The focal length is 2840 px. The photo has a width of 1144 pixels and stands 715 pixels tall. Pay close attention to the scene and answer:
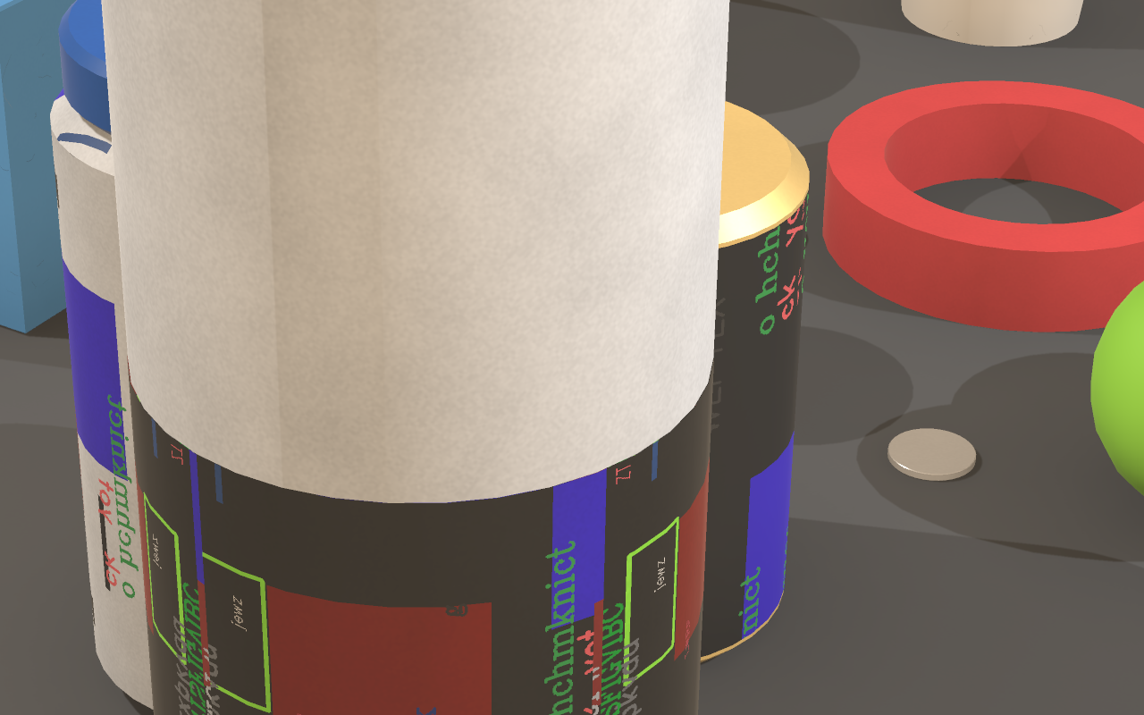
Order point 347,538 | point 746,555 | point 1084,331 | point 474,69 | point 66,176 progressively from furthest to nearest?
point 1084,331, point 746,555, point 66,176, point 347,538, point 474,69

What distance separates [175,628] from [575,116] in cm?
10.9

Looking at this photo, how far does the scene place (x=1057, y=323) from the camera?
75.0cm

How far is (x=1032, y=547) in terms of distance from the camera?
0.66 metres

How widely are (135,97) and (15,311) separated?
36.9 cm

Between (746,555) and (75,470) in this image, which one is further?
(75,470)

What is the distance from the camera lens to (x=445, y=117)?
1.185ft

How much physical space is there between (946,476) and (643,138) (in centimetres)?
32.4

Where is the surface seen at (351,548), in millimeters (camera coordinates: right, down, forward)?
(-31, 27, 395)

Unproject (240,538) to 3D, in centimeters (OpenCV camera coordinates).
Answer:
(-4.7, 2.6, 40.1)

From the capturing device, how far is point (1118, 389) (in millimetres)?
652

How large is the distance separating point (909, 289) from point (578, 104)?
15.81 inches

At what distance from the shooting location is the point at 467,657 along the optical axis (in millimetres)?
404

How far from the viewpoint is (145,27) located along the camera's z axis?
0.37m

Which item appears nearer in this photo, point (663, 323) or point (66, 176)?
point (663, 323)

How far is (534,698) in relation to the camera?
41.1 cm

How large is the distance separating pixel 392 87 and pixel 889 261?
415 millimetres

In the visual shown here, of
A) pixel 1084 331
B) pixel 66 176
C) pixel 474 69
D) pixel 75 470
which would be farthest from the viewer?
pixel 1084 331

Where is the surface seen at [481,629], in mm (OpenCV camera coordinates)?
(-13, 39, 402)

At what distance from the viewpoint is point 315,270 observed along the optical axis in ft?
1.23

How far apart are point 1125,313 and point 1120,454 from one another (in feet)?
0.11

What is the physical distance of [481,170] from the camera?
1.201 feet

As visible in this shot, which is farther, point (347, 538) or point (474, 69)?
point (347, 538)
